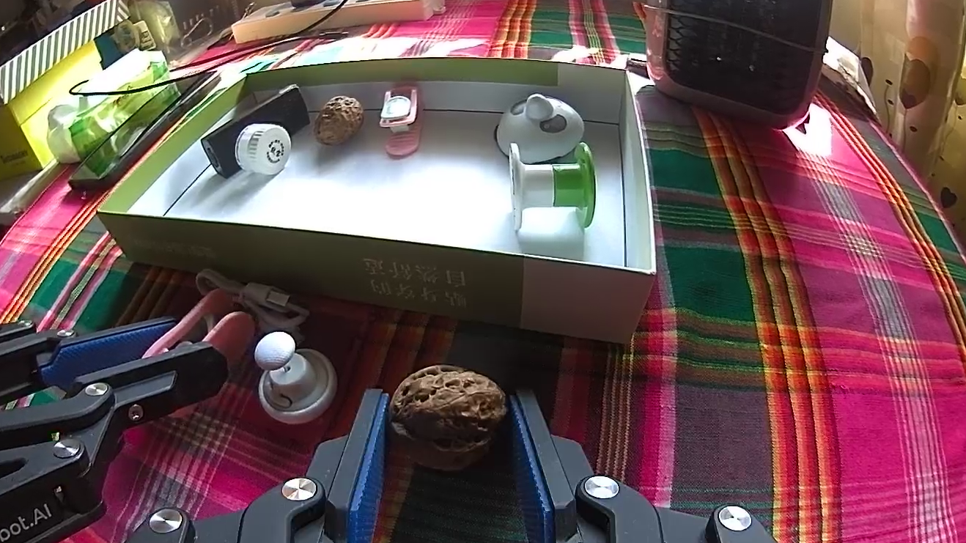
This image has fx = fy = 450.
(1) Find the distance between the brown walnut and the camera. Measure in centimeters. Round it. Say it as you would aloud.
Solution: ten centimetres
(2) Width of the brown walnut greater than 1 centimetre?
Solution: yes
